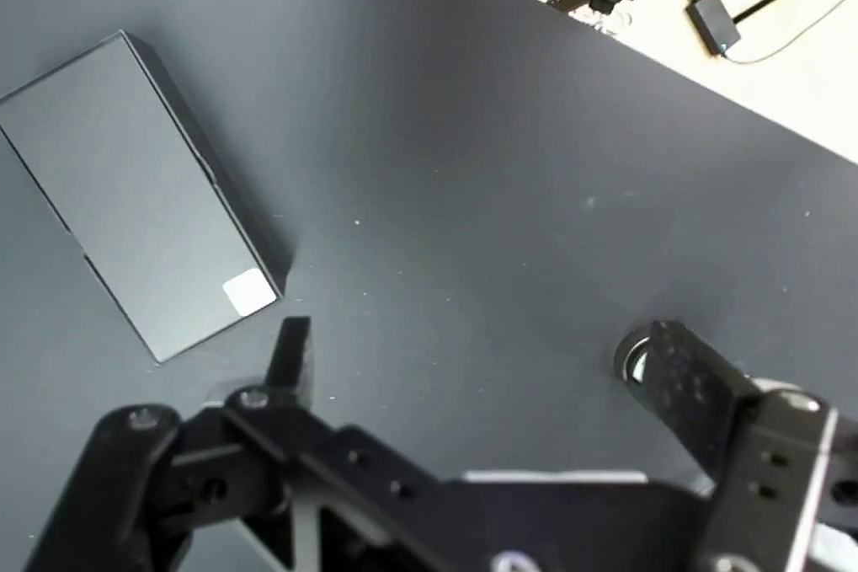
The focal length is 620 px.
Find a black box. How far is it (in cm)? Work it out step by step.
Location: (122, 173)
Endpoints: (61, 65), (213, 333)
Size in the image = √((213 − 61)² + (333 − 65)²) = 308 px
Physical size ≈ 19.6 cm
Depth = focal length × physical size ÷ size in the image = 620 × 19.6 ÷ 308 = 39.5 cm
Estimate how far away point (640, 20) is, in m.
1.278
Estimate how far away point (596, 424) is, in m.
0.558
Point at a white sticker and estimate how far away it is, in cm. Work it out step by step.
Location: (249, 292)
Endpoints: (230, 302), (267, 281)
Size in the image = √((267 − 230)² + (302 − 281)²) = 43 px
Physical size ≈ 2.9 cm
Depth = focal length × physical size ÷ size in the image = 620 × 2.9 ÷ 43 = 41.8 cm
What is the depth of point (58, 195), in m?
0.397
